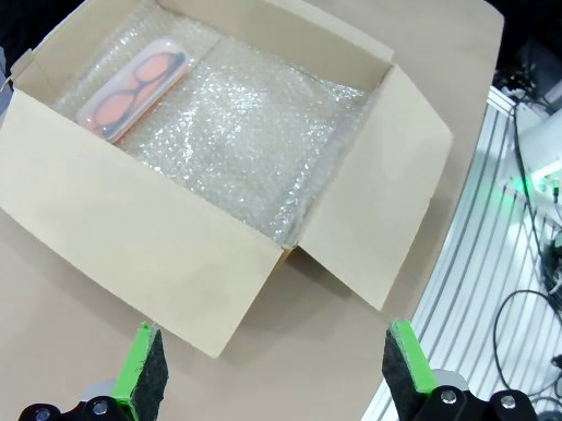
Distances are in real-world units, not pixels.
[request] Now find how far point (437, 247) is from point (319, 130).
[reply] 20.8 centimeters
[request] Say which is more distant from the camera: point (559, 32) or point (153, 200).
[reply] point (559, 32)
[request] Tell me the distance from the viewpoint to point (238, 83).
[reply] 49.2 centimeters
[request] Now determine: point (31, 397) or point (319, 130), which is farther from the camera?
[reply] point (319, 130)
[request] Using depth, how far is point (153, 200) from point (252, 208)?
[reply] 12.8 centimeters
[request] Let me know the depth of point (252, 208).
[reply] 44.1 centimeters
